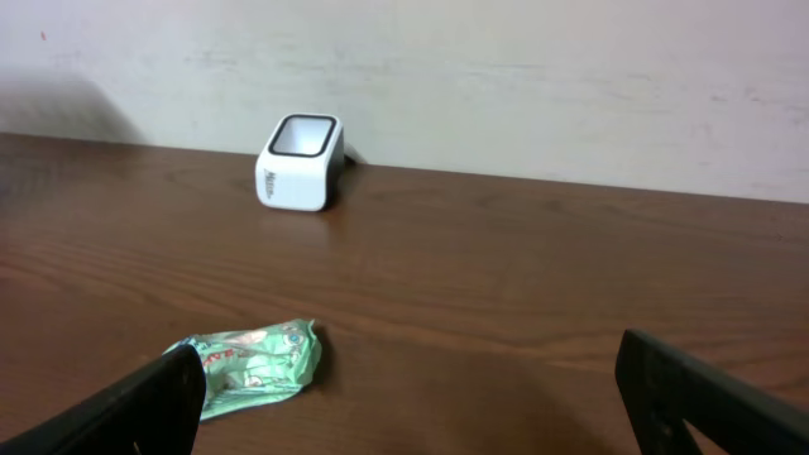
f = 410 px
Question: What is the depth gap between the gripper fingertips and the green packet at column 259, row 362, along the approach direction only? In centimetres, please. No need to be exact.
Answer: Something like 13 centimetres.

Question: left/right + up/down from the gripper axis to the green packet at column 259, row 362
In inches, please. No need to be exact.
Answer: The gripper should go 4 inches left and 4 inches down.

